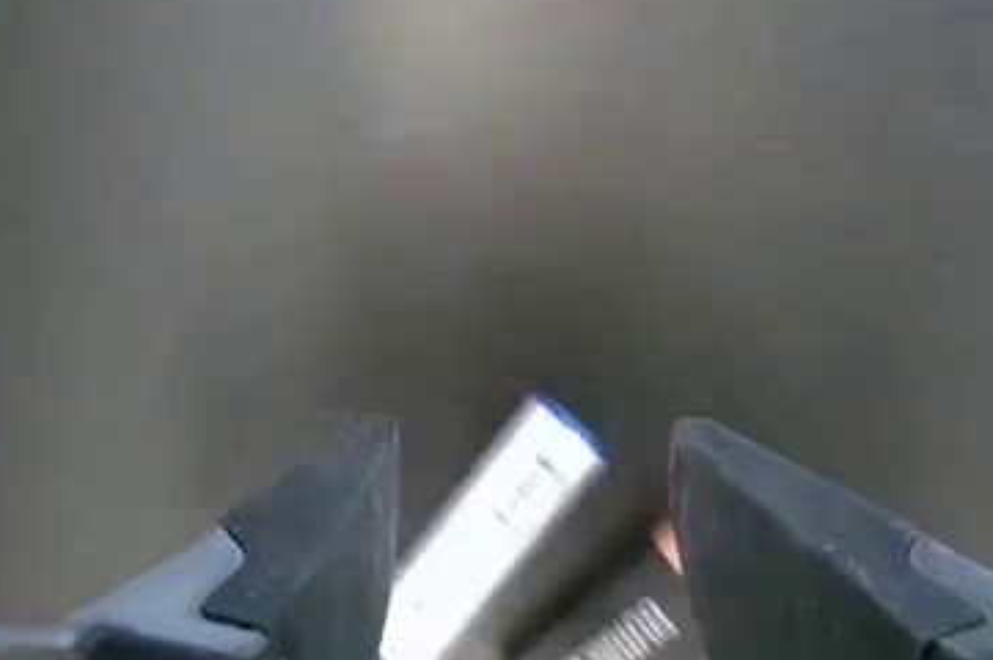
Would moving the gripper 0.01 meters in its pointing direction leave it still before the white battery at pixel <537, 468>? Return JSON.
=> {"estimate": true}
